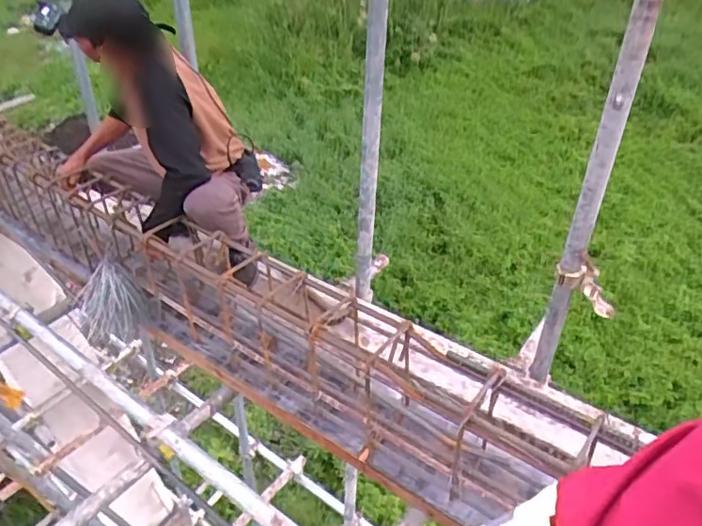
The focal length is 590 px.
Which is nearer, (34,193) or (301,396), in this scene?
(301,396)

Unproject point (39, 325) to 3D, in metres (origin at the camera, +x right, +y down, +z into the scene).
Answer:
(-0.798, 0.160, 1.518)

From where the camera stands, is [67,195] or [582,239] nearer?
[582,239]

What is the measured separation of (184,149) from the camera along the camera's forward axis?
52.84 inches

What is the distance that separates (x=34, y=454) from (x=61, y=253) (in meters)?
1.057

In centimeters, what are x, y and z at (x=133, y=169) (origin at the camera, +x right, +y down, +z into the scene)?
(-57.6, -24.8, 157.2)

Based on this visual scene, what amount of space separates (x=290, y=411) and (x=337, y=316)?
0.884 ft

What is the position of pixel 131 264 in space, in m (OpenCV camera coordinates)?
(-0.620, 0.004, 1.668)

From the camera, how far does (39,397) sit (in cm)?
243.3

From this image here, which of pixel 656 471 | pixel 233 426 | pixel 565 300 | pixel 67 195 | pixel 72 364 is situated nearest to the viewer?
pixel 656 471

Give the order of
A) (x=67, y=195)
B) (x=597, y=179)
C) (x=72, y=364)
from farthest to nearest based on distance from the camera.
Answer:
(x=67, y=195), (x=72, y=364), (x=597, y=179)

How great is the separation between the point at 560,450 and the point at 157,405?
186.6cm

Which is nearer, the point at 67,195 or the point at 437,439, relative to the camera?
the point at 437,439

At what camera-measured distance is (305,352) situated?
1405 mm

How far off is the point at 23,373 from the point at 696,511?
103.90 inches

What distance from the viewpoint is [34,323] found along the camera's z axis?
151.9cm

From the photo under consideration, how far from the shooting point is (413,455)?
3.919ft

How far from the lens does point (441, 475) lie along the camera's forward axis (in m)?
1.164

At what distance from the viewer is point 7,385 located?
2.453m

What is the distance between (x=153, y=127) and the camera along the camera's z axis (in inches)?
55.19

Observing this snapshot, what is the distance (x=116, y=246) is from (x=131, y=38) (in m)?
0.591

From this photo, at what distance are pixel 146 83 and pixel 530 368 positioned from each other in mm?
1111

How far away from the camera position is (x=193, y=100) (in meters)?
1.400
